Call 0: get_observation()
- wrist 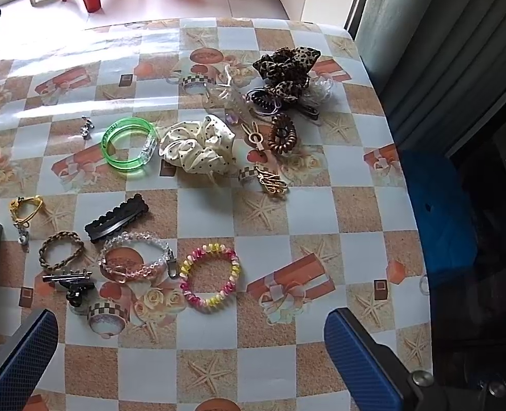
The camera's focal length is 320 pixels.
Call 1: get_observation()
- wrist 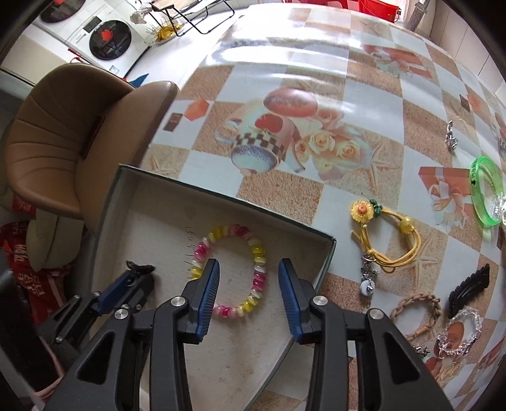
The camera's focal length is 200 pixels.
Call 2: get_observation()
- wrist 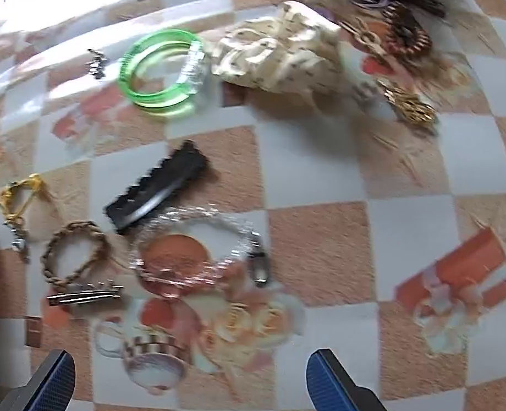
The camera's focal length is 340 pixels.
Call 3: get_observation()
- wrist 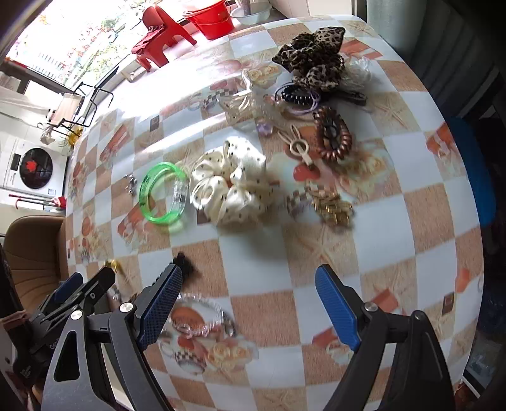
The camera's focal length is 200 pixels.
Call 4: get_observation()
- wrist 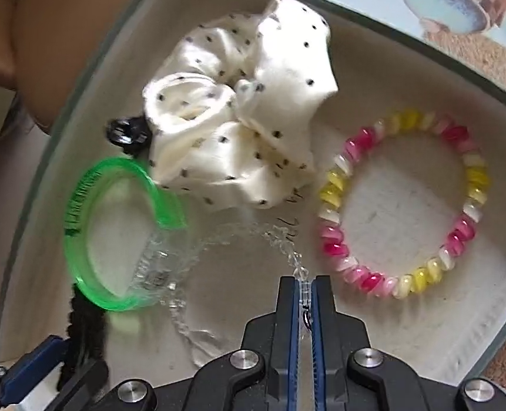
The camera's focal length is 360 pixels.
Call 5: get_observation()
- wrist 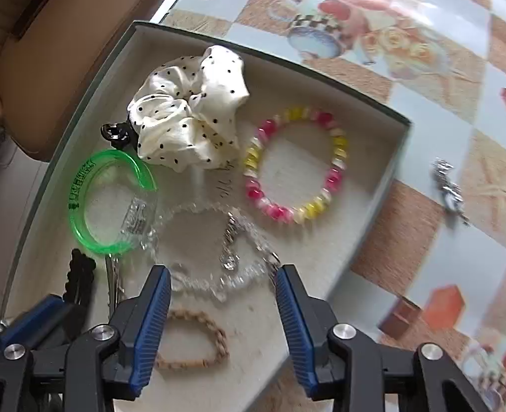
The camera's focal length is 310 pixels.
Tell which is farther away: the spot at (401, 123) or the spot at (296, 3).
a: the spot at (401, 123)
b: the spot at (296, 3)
b
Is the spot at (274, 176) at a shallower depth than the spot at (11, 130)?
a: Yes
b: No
a
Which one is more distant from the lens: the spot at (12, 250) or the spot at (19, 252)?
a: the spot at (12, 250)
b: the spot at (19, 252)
a
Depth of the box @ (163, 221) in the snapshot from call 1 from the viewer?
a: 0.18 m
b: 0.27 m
a
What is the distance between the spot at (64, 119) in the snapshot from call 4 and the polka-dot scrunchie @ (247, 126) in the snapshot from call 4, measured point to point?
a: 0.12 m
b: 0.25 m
a
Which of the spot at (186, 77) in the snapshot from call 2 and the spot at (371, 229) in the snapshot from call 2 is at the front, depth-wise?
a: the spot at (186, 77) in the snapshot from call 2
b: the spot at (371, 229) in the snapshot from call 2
b
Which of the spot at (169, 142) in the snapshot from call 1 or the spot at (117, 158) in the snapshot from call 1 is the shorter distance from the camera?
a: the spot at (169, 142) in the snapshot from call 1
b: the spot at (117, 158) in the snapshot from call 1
a
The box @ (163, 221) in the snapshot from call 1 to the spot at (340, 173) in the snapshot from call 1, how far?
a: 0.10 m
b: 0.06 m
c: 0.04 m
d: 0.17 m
d
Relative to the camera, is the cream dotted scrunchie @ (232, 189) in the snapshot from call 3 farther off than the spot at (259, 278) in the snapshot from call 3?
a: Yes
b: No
b
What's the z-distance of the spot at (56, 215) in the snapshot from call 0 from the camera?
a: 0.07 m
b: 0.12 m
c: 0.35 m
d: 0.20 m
c
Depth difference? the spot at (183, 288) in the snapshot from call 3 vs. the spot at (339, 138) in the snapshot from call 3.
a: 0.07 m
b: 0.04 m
b
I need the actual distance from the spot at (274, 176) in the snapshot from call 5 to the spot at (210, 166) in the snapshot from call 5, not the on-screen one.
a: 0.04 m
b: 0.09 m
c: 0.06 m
a
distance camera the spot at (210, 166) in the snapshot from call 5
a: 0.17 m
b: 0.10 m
a
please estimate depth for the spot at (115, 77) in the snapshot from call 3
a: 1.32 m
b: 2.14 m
a
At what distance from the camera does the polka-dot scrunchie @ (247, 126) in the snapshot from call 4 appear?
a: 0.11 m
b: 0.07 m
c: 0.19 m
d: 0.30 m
a
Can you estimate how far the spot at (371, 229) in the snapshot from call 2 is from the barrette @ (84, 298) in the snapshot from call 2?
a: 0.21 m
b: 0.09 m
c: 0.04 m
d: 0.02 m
a
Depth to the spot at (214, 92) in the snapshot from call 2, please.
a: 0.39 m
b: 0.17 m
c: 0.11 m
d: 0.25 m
d
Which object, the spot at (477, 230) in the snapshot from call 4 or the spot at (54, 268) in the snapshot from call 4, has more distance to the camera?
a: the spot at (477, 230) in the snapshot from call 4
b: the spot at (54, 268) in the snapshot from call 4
b
